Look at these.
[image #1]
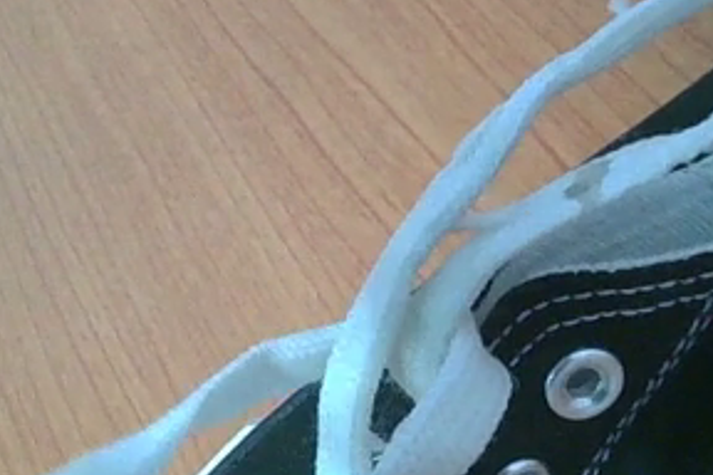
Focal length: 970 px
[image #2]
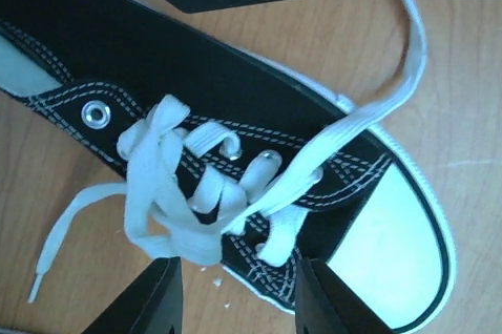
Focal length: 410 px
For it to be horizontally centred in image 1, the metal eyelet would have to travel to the left.
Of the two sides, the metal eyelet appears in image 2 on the left.
